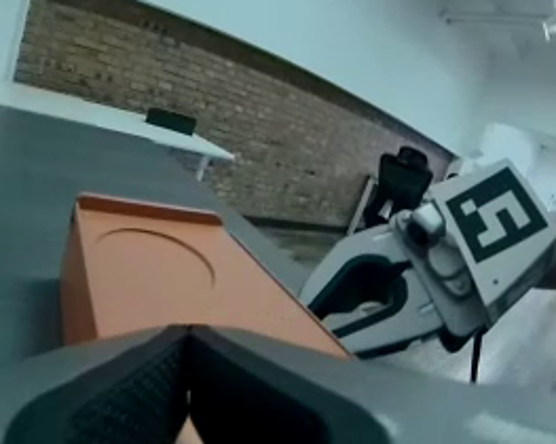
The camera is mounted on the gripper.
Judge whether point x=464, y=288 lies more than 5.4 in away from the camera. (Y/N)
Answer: Y
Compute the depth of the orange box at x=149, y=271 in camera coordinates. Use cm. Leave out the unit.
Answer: 18.0
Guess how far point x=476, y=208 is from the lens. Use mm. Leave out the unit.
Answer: 214
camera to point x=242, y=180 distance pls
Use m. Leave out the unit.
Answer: 2.407
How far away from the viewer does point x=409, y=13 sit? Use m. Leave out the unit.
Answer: 2.531
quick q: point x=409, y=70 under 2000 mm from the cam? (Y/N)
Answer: N
